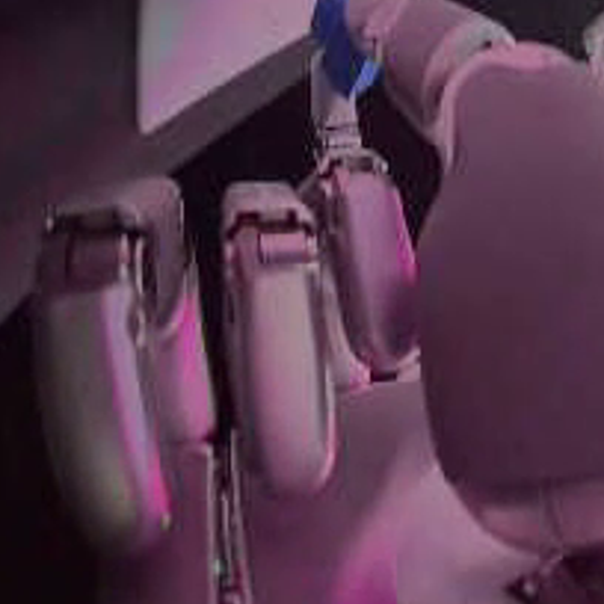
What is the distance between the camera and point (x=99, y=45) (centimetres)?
12.0cm.
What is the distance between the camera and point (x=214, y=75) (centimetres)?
19.1cm.
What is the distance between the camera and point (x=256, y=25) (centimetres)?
17.4cm.
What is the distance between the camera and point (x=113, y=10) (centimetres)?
11.0cm.
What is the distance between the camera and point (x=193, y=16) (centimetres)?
13.1cm.
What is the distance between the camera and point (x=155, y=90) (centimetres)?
16.0cm.
